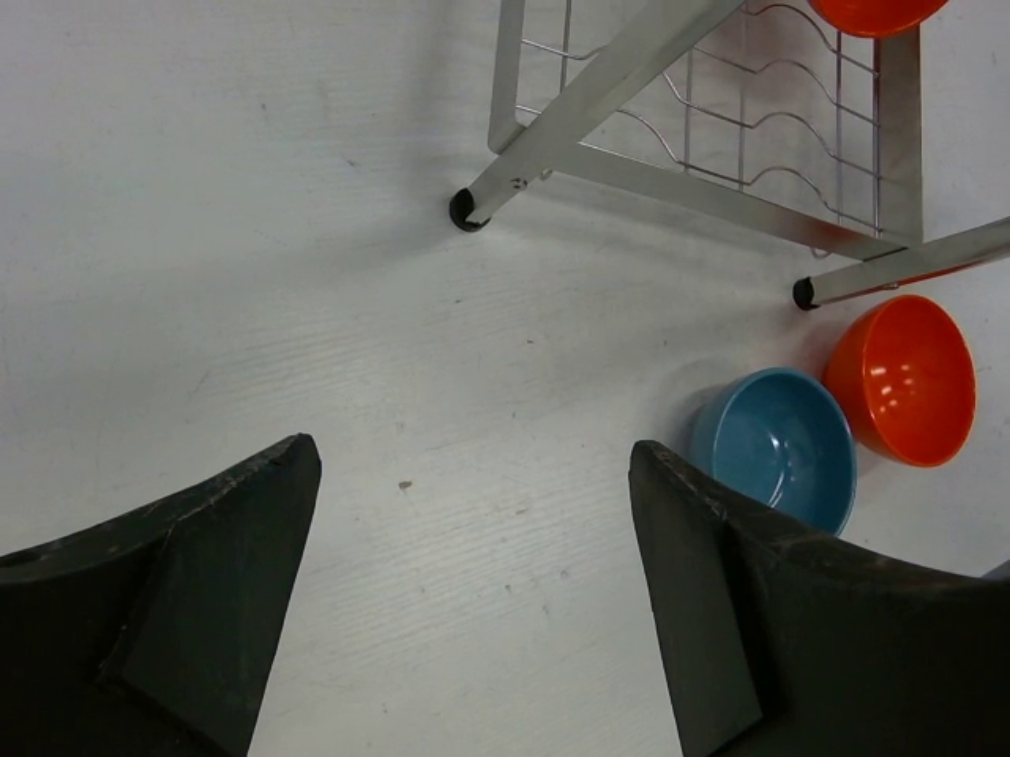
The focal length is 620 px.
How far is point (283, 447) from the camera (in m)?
0.135
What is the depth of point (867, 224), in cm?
43.0
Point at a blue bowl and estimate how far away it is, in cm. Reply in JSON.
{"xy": [774, 437], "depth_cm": 40.4}
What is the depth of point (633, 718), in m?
0.351
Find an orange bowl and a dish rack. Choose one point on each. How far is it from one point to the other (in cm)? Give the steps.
Orange bowl: pixel (900, 374), depth ~ 43.4 cm
Dish rack: pixel (737, 111), depth ~ 43.1 cm
Offset across the image ~ 21.8 cm
Depth offset = 43.4 - 43.1 = 0.3 cm
Distance = sqrt(offset across the image**2 + depth offset**2) = sqrt(21.8**2 + 0.3**2) = 21.8 cm
